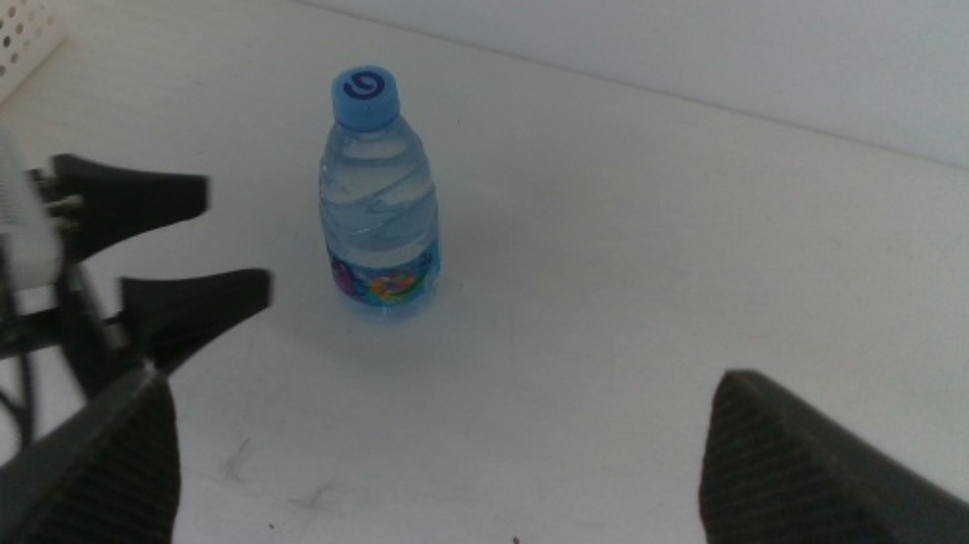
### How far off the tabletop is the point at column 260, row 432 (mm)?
0 mm

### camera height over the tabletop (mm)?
443 mm

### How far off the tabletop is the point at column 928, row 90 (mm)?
61 mm

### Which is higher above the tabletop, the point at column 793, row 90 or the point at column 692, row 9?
the point at column 692, row 9

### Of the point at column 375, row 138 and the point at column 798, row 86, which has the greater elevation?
the point at column 375, row 138

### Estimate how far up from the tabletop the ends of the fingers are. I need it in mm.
332 mm

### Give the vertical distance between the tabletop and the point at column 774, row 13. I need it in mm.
90 mm

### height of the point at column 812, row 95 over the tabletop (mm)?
33 mm

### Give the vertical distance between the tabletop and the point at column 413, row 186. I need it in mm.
113 mm

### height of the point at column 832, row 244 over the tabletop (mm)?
0 mm

